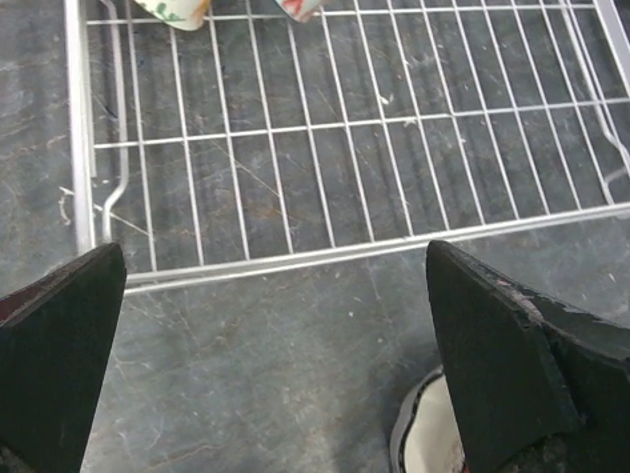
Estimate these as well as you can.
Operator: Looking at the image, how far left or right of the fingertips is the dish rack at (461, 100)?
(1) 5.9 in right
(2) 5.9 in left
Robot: (1)
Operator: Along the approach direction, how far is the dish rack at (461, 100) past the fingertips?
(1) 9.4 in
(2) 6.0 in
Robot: (1)
